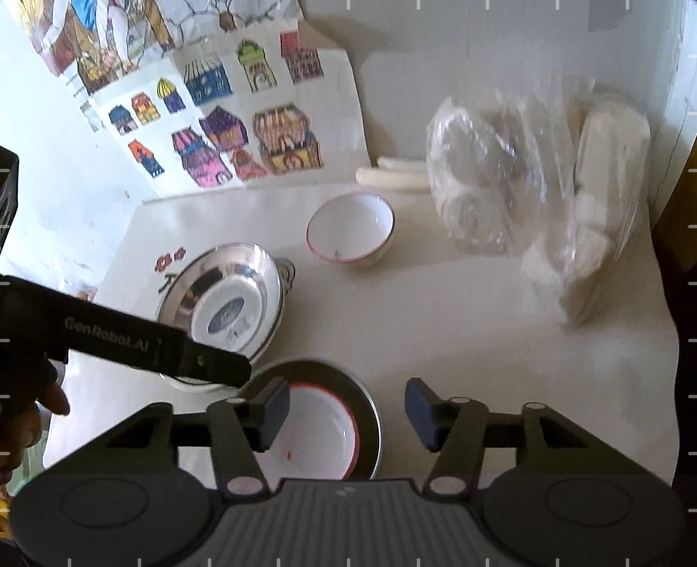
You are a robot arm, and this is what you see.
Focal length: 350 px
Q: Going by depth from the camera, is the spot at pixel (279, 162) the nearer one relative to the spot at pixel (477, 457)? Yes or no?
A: no
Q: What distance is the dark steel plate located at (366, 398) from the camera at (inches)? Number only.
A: 8.8
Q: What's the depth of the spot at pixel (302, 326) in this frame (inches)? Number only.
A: 13.0
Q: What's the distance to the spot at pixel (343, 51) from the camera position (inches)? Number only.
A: 10.9
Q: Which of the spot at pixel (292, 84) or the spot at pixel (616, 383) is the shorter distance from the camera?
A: spot at pixel (616, 383)
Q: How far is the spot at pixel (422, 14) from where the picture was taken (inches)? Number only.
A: 9.1
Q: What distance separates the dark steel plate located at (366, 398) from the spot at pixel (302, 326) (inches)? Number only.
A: 5.0
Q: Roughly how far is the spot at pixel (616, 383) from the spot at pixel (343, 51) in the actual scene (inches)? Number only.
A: 15.2
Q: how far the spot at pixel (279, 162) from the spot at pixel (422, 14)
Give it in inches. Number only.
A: 10.1
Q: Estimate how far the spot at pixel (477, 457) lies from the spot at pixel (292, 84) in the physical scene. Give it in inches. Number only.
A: 14.6
